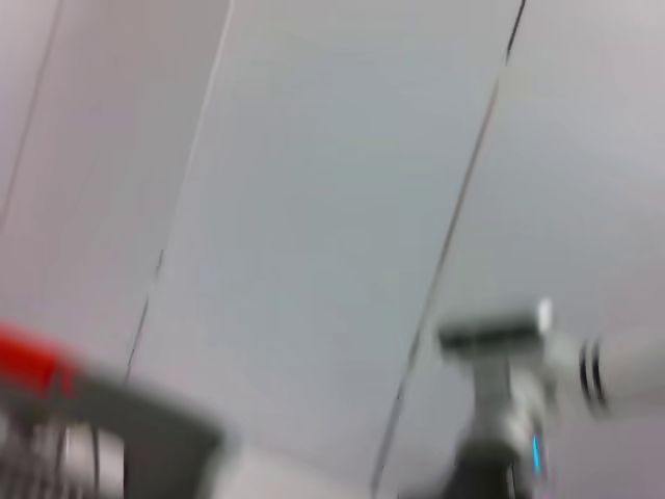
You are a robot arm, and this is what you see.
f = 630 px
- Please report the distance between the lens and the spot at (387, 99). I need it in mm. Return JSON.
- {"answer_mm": 874}
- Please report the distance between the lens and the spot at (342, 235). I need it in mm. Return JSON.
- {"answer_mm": 886}
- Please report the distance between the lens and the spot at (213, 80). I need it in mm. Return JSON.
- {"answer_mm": 918}
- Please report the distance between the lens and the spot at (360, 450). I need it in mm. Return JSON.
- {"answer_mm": 870}
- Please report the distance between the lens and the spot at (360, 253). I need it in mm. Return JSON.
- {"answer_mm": 881}
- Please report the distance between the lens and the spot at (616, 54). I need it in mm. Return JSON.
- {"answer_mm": 822}
